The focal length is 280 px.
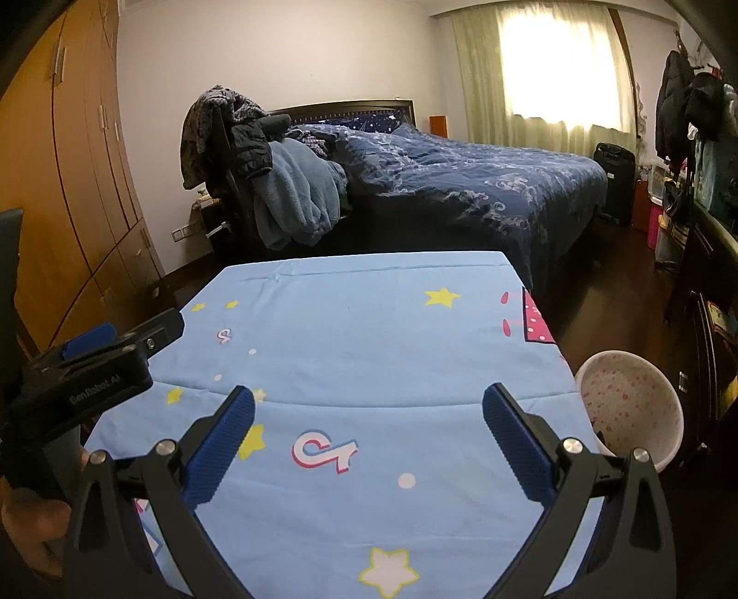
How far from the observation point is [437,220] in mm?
740

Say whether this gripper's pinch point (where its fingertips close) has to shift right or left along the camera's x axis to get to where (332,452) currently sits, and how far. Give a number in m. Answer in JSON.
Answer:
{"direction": "left", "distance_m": 0.032}

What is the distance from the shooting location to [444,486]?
17.3 centimetres

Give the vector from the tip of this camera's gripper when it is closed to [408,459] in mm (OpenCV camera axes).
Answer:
(29, 82, 67)

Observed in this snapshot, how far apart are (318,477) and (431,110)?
3.708 metres

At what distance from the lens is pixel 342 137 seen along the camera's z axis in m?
0.911

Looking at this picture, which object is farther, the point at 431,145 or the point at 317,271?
the point at 431,145

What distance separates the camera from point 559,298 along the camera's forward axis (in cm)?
111.2

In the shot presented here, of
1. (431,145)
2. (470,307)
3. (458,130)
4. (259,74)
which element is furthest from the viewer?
(458,130)

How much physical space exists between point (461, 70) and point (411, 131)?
4.981ft

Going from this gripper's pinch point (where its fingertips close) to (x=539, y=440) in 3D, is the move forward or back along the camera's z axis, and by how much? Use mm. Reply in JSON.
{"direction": "back", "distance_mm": 63}

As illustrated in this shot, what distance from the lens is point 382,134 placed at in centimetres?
100.3

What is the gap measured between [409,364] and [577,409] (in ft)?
0.579

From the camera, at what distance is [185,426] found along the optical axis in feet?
0.769

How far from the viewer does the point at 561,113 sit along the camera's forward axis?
1.927 meters

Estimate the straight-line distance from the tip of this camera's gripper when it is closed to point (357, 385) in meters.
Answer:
0.144

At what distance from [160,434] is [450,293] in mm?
404

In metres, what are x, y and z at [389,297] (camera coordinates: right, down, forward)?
(0.027, -0.012, 0.389)

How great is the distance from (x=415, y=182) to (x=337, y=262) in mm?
460

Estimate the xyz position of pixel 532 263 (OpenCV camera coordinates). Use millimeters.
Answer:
(423, -113, 647)

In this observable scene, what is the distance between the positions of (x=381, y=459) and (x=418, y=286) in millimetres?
259

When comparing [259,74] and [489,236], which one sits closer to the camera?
[489,236]

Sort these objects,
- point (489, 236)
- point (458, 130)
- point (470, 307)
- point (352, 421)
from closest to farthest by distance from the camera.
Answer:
point (352, 421) → point (470, 307) → point (489, 236) → point (458, 130)

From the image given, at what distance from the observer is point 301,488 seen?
18.4 centimetres

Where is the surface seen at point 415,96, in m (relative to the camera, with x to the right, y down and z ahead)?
(0.532, -2.441, 2.602)

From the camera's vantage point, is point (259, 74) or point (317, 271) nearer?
point (317, 271)

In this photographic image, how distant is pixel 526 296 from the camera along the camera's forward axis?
0.349 m
